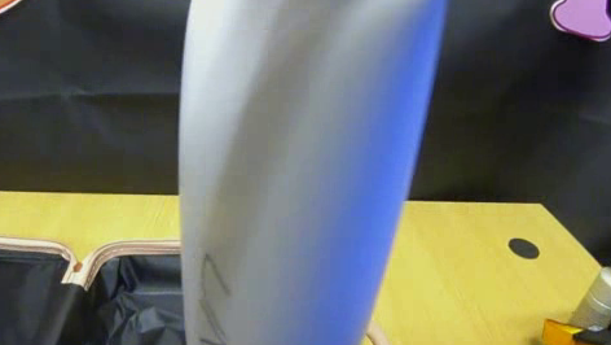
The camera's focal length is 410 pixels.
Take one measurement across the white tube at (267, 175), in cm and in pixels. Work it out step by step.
Actual size ≈ 3.7 cm
Endpoints: (178, 158), (405, 202)
Size in the image = sqrt((405 - 178)^2 + (202 - 158)^2) = 231 px
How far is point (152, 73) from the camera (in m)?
0.48
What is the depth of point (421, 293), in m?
0.46
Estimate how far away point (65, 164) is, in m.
0.56
